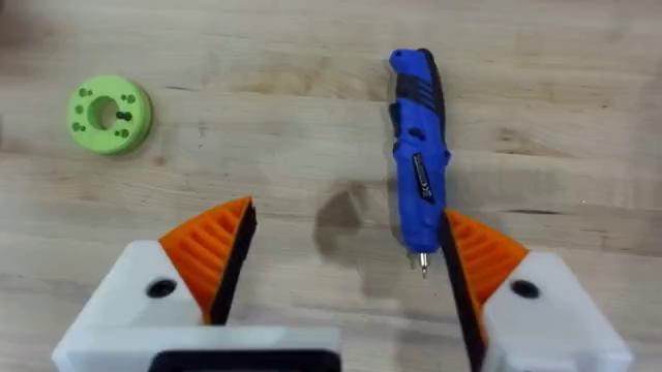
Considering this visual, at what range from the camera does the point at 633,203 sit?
15.01 inches

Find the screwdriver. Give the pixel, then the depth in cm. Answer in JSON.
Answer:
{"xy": [420, 169], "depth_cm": 35.9}

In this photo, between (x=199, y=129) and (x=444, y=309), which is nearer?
(x=444, y=309)

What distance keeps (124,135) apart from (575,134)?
48.0 cm

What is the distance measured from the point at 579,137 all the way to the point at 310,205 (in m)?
0.29

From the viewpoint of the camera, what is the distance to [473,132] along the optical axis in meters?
0.40

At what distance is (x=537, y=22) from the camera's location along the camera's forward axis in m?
0.40

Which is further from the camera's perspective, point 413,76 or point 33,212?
point 33,212

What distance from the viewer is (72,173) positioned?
43.4cm

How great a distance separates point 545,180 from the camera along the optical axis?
1.279ft

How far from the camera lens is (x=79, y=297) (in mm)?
425

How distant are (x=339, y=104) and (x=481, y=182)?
0.562ft

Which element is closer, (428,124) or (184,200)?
(428,124)

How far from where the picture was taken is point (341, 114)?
412mm

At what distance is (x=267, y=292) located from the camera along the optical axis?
40.7 cm

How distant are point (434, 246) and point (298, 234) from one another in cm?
14.3

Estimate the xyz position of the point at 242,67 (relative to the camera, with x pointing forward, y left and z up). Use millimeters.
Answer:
(425, 104, 127)

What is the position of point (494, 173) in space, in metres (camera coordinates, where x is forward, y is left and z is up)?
(0.394, -0.166, 0.008)
